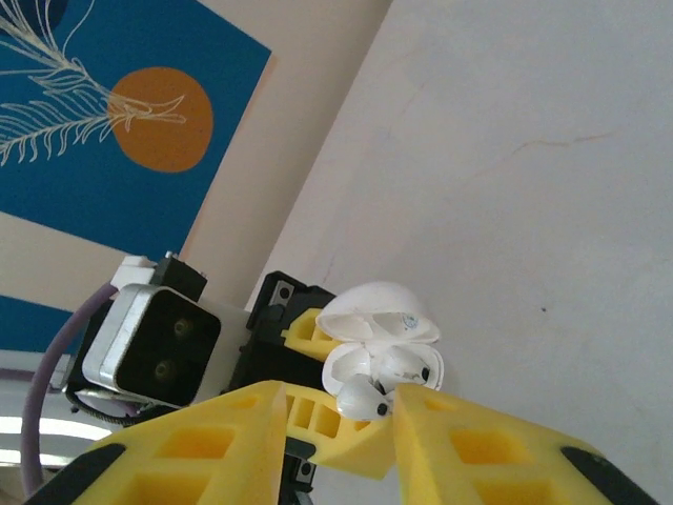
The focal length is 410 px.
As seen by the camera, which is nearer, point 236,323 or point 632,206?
point 236,323

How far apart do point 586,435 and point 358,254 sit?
311 mm

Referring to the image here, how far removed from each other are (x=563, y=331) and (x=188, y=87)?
2.055 ft

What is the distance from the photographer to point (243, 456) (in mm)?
61

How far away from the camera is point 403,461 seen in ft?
0.272

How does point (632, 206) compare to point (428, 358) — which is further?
point (632, 206)

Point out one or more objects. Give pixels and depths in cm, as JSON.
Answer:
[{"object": "case", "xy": [384, 358], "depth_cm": 13.6}]

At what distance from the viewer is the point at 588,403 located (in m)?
0.257

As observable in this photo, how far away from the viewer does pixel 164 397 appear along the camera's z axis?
0.539 ft

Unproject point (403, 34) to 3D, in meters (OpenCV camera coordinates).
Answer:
(0.104, -0.331, 0.622)

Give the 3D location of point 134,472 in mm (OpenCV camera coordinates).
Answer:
(-28, 31, 57)

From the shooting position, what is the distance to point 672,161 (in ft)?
0.878

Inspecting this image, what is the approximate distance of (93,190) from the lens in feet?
2.087

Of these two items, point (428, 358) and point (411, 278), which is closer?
point (428, 358)

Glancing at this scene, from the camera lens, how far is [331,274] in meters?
0.547

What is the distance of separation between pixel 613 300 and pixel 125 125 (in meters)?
0.662

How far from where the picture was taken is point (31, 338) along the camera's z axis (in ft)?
2.148

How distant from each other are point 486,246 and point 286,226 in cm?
41.6
